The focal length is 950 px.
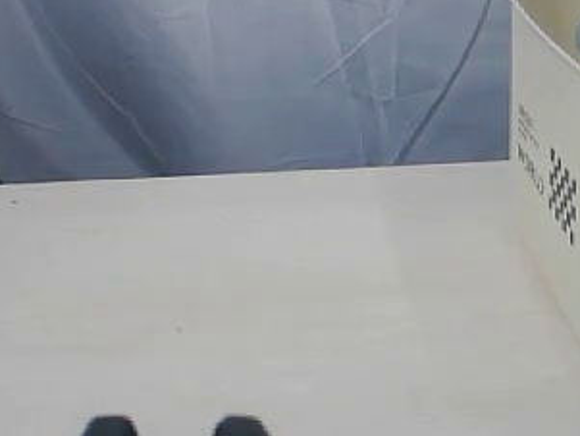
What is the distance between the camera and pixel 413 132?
848 millimetres

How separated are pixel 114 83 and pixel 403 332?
467 millimetres

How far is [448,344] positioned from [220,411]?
0.124 meters

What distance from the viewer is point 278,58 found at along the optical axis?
2.715 feet

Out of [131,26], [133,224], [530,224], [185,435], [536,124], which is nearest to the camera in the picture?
[185,435]

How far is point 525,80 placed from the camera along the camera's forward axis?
1.718ft

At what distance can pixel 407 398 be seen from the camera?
454mm

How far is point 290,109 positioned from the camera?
85.1cm

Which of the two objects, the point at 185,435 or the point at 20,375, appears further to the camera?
the point at 20,375

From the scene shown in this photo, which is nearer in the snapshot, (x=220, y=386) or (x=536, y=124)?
(x=220, y=386)

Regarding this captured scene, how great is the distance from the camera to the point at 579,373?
1.540ft

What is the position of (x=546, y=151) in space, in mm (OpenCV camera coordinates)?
(124, -33, 490)

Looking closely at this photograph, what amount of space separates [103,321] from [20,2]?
0.437 metres

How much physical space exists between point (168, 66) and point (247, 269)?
1.110 ft

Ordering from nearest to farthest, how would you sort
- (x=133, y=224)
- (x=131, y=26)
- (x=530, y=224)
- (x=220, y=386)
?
(x=220, y=386), (x=530, y=224), (x=133, y=224), (x=131, y=26)

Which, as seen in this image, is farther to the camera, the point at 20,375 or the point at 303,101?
the point at 303,101

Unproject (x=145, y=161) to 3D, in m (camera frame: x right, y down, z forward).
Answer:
(-0.140, -0.055, 0.910)

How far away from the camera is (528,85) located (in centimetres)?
51.4

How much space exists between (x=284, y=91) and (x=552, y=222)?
39.4 cm

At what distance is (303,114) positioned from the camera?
85.2 cm

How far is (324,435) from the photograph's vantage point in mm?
431

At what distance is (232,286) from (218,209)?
0.107 meters

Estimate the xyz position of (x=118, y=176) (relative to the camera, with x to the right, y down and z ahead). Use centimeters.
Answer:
(-16.9, -4.1, 92.6)
